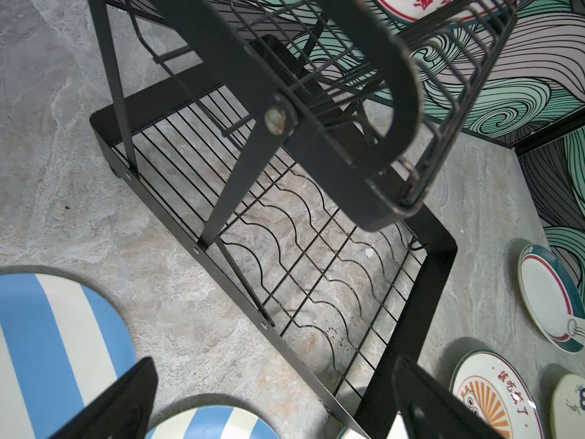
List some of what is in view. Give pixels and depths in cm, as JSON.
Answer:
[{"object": "sunburst plate", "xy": [502, 388], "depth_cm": 41.3}]

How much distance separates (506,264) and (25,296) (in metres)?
0.763

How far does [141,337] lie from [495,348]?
1.830 ft

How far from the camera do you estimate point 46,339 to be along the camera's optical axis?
0.202 m

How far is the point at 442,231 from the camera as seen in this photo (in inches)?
15.18

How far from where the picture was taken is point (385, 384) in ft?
0.940

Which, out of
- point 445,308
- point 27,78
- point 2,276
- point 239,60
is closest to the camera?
point 239,60

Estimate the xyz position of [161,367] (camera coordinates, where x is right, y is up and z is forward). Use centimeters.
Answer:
(-13.3, -14.0, 23.7)

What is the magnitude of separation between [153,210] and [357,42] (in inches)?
10.42

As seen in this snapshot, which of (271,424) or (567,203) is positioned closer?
(271,424)

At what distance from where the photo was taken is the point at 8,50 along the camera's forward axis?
10.42 inches

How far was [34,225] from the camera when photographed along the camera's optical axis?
22.7cm

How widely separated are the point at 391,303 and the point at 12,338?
0.428 meters

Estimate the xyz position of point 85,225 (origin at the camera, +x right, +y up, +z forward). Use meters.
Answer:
(-0.221, -0.006, 0.245)

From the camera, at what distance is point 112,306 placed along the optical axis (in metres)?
0.234

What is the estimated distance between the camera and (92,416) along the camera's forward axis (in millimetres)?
59

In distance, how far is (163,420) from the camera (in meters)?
0.225
